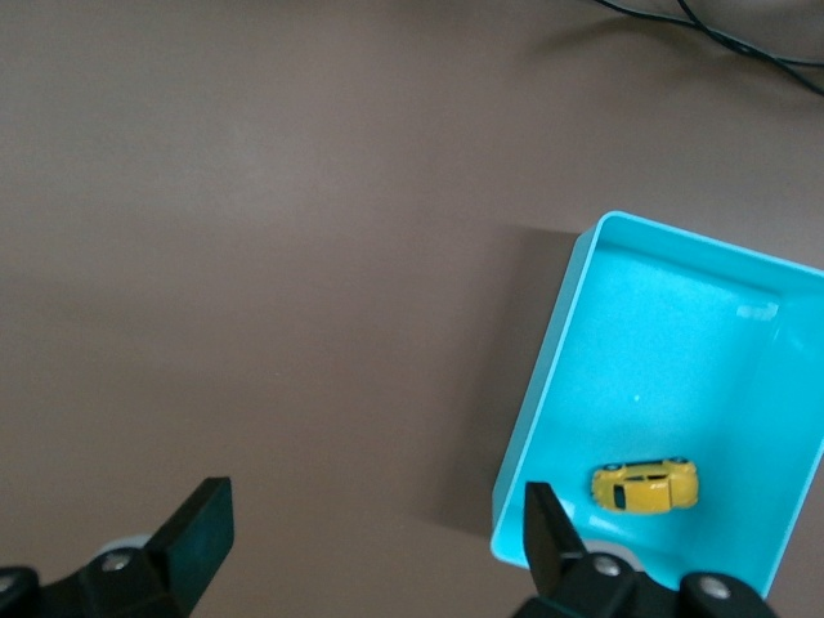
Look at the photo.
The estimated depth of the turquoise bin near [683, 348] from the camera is 51.7 cm.
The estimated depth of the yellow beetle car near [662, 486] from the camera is 48.9 cm.
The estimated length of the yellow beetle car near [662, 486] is 10.2 cm.
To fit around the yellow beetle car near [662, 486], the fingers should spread 4.9 cm.
